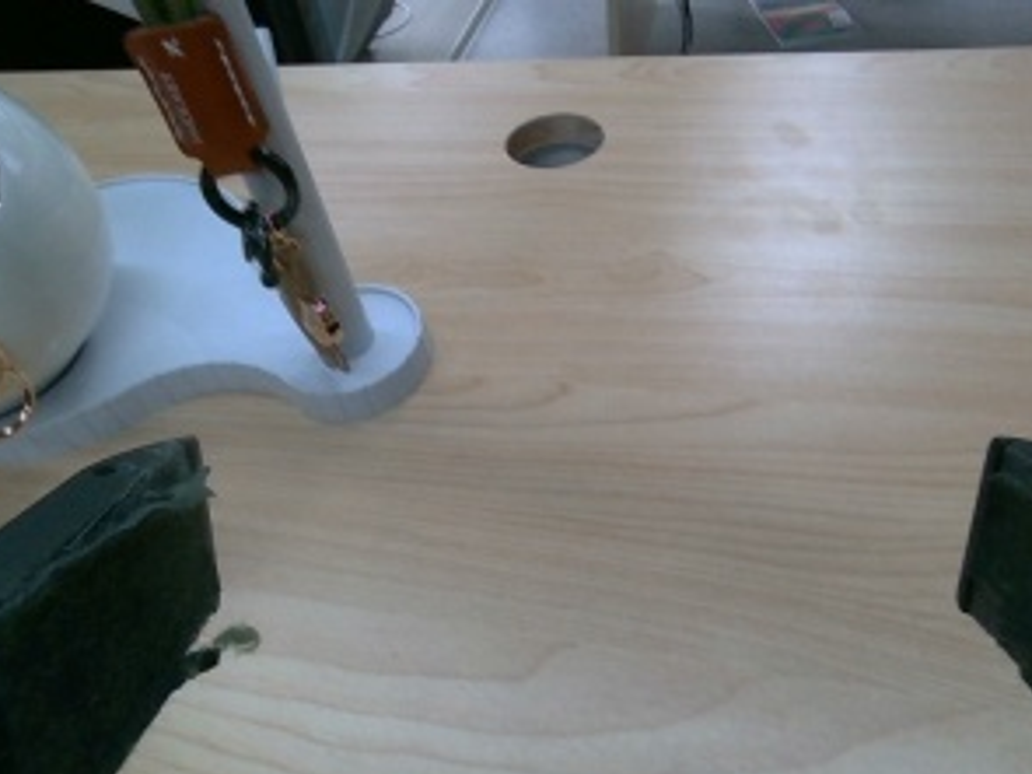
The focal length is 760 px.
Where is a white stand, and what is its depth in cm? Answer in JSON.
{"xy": [197, 334], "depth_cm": 30.4}
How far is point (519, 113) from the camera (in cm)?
40.2
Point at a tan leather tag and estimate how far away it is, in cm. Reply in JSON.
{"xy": [183, 54], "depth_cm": 18.2}
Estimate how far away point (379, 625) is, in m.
0.228
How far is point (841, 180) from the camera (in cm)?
33.3
